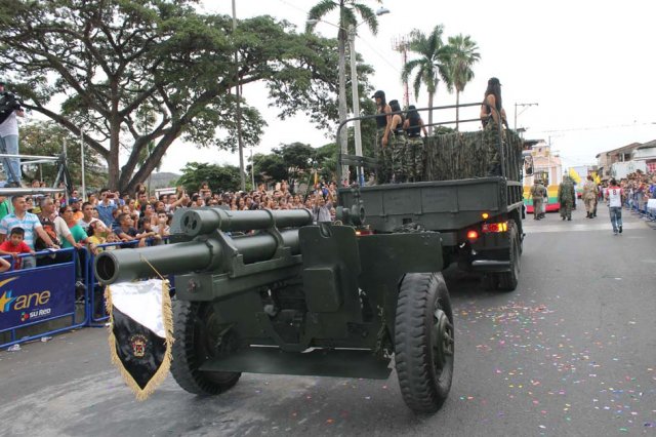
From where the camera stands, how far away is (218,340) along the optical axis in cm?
439

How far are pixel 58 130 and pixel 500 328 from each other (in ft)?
142

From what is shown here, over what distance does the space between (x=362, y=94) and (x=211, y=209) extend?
25.2m

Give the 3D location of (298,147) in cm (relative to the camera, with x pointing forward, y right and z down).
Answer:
(5019, -265, -645)

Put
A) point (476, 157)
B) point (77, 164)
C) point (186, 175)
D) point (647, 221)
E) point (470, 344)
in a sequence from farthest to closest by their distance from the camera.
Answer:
point (186, 175) → point (77, 164) → point (647, 221) → point (476, 157) → point (470, 344)

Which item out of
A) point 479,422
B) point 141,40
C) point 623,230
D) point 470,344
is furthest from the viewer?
point 141,40

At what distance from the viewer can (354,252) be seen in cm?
381

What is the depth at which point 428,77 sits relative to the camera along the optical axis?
43969 mm

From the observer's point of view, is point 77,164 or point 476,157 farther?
point 77,164

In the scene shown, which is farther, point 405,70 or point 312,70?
point 405,70

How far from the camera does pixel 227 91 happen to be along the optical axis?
25656 mm

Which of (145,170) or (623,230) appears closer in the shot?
(623,230)

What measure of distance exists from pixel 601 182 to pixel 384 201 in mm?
52302

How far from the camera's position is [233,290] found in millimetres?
3371

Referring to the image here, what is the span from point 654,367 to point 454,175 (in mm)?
4624

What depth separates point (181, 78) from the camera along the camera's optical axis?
23469mm

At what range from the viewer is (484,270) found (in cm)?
794

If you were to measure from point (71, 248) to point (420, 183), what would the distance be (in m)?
4.85

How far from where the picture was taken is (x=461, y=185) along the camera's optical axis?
732 cm

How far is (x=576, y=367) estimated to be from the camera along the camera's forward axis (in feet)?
15.4

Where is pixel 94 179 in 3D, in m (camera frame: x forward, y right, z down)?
(49.12, -20.67, -3.50)

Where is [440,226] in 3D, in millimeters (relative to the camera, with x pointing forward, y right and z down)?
(7488, 1516, 104)

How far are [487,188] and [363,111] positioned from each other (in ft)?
68.8
